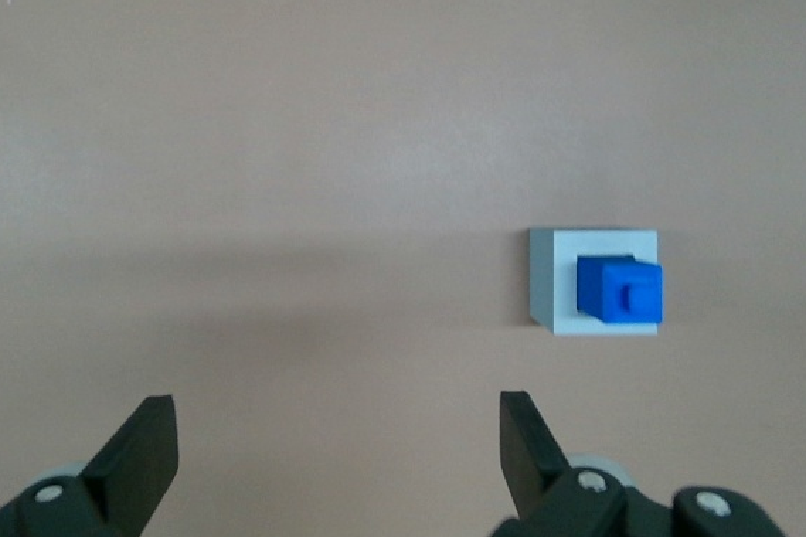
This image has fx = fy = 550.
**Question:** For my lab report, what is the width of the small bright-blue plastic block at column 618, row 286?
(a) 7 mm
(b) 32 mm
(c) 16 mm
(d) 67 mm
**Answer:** d

